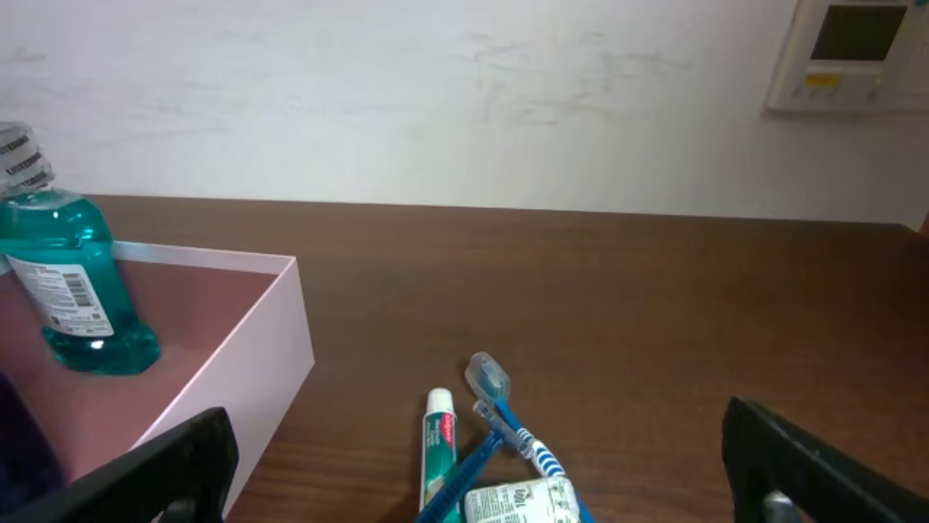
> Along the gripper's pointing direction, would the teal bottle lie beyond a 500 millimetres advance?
No.
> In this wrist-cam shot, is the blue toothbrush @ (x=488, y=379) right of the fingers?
Yes.
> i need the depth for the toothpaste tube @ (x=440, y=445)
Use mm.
That's 268 millimetres.
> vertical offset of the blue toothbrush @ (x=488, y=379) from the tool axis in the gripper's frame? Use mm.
The gripper should go 134 millimetres down.
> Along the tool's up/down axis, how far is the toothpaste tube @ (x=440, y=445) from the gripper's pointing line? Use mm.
That's 136 millimetres down, gripper frame.
